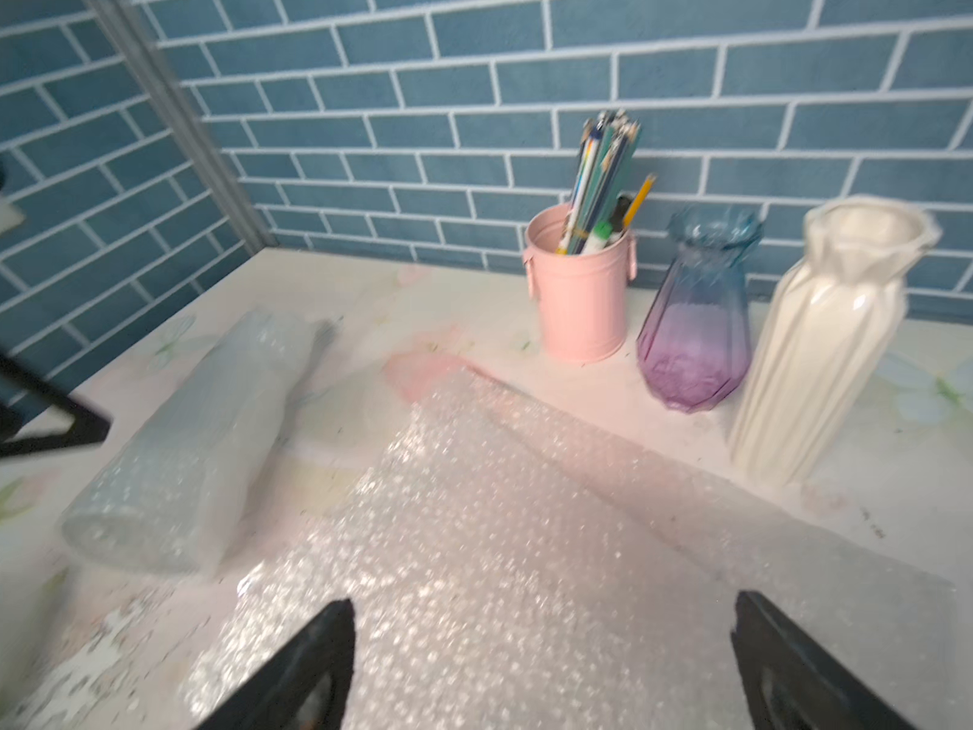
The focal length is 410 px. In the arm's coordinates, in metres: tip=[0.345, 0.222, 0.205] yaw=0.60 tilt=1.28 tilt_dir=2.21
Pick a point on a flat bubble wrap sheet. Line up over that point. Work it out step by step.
Flat bubble wrap sheet: at (513, 536)
Spot straight below the gripper: below the picture
Gap right in the picture ≈ -0.041 m
Gap up in the picture ≈ 0.113 m
Picture right, in the arm's axes = (cos(yaw), sin(yaw)) = (cos(0.60), sin(0.60)) = (0.825, 0.565)
Picture up, in the arm's axes = (-sin(yaw), cos(yaw)) = (-0.565, 0.825)
Move = gap right × picture right + gap up × picture up = -0.041 × (0.825, 0.565) + 0.113 × (-0.565, 0.825) = (-0.098, 0.070) m
New position = tip + move = (0.345, 0.222) + (-0.098, 0.070) = (0.247, 0.292) m
Distance to move = √((-0.098)² + 0.070²) = 0.120 m
Lined up before moving (within 0.02 m)? 0.120 ≥ 0.02, so no
